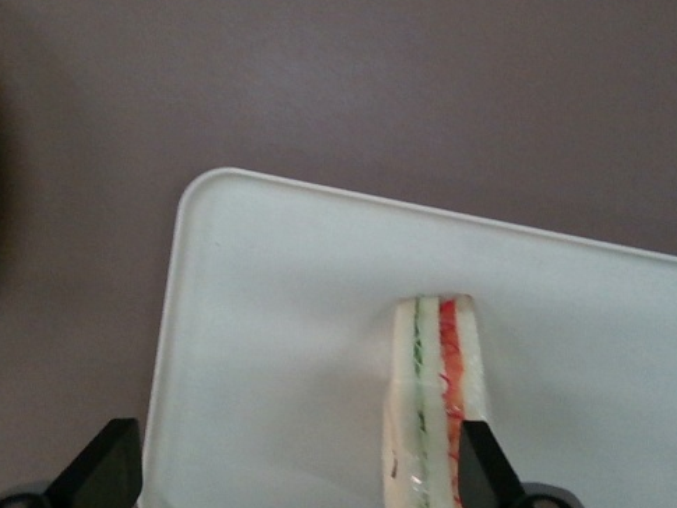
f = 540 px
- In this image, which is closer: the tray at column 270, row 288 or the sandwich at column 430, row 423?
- The sandwich is in front.
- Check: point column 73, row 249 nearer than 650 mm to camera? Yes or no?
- Yes
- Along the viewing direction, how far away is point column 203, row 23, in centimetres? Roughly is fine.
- The camera is 34 cm from point column 203, row 23.
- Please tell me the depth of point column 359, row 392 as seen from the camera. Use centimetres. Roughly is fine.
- It's roughly 36 cm from the lens.
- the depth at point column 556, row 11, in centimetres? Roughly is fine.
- Looks like 32 cm.
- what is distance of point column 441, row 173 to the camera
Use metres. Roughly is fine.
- Roughly 0.34 m from the viewpoint.
